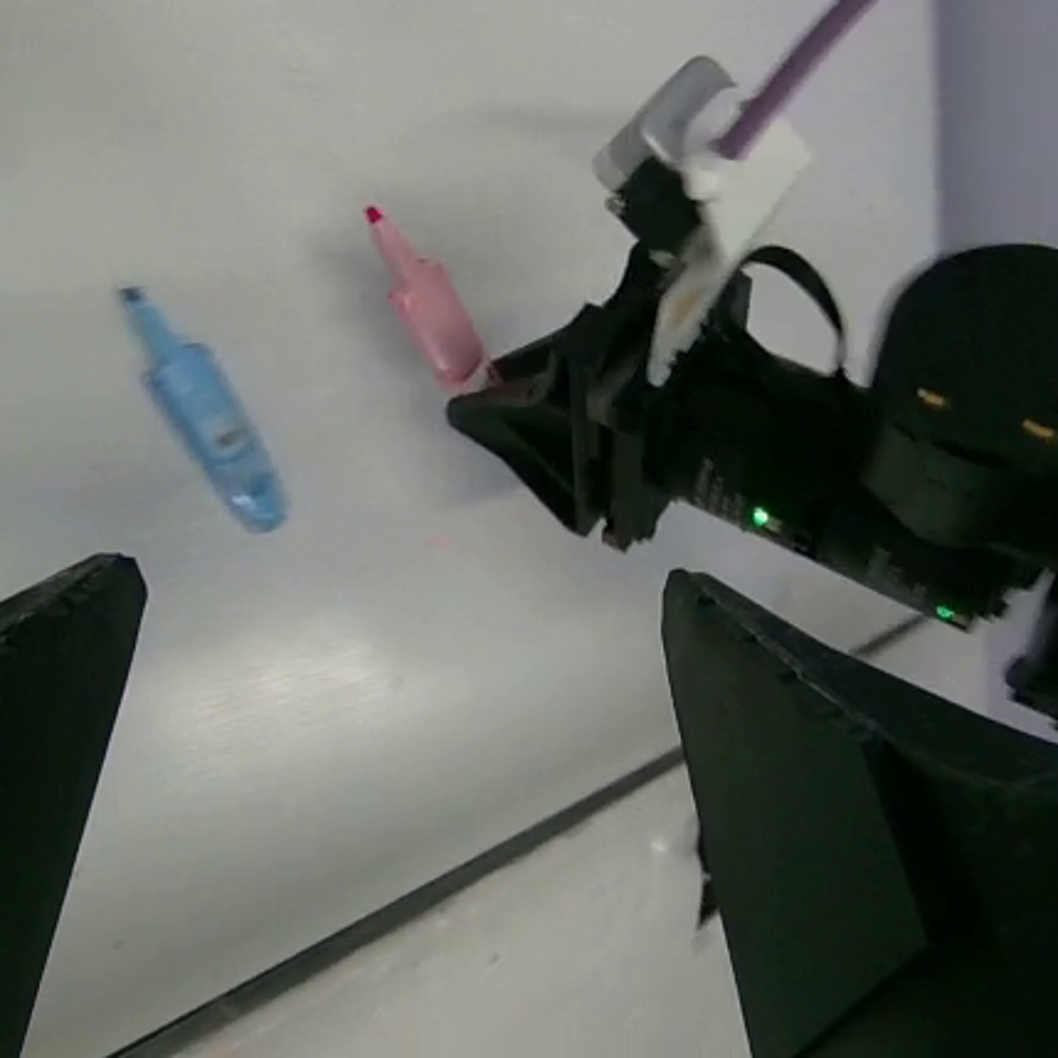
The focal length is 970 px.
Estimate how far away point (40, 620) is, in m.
0.116
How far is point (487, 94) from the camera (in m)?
0.474
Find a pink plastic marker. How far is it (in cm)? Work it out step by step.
Pixel: (425, 299)
Endpoints: (377, 209), (469, 381)
Size in pixels = sqrt((469 - 377)^2 + (381 - 209)^2) = 195 px
Real size ≈ 8.0 cm
Distance from the camera = focal length * real size / size in pixels = 970 * 8.0 / 195 = 39.8 cm
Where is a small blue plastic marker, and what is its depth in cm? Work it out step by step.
Pixel: (196, 398)
Endpoints: (132, 289), (271, 528)
Size in pixels = sqrt((271 - 132)^2 + (528 - 289)^2) = 276 px
Real size ≈ 11.1 cm
Distance from the camera = focal length * real size / size in pixels = 970 * 11.1 / 276 = 39.0 cm
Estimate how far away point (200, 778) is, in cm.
40.8
